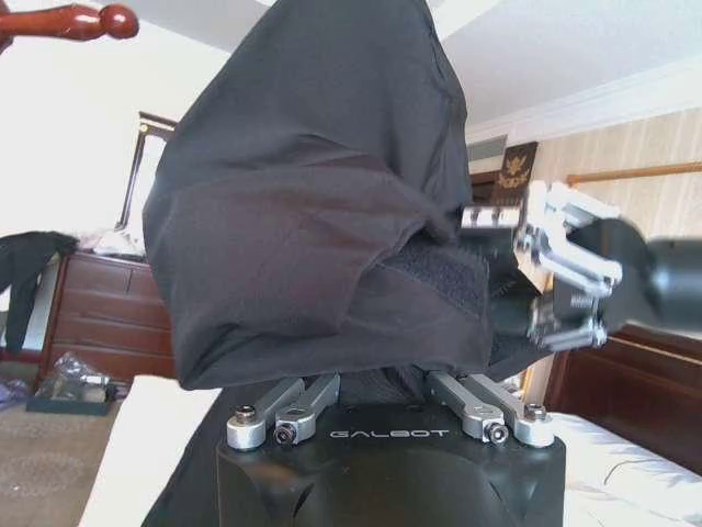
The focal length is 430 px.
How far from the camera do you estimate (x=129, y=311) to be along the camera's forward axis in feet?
9.066

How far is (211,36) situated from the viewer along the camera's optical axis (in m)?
3.014

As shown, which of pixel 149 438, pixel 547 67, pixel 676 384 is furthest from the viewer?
pixel 547 67

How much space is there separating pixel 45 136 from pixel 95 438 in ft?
6.712

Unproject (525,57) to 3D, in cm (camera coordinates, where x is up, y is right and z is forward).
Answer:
(118.5, 96.3, 239.7)

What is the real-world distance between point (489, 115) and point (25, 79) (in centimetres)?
326.0

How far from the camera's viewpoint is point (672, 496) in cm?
145.9

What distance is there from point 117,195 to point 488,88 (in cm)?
268.7

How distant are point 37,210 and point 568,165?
349.7 cm

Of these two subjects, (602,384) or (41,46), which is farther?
(41,46)

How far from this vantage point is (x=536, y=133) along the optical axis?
2964mm

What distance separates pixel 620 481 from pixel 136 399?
1706 millimetres

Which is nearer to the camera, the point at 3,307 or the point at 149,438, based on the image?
the point at 149,438

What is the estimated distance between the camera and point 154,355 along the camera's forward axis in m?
2.837

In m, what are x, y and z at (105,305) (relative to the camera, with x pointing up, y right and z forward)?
(-0.225, -1.559, 2.713)

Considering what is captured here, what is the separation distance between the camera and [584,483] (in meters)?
1.388

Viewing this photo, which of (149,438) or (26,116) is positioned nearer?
(149,438)

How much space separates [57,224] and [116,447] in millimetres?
2513

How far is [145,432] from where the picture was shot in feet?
3.761

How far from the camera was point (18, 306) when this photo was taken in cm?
223.9

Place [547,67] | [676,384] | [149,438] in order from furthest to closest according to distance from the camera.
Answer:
[547,67] > [676,384] > [149,438]

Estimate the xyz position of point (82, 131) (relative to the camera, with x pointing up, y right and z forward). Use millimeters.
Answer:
(963, -1875, 2975)

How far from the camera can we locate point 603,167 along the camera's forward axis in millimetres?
2436
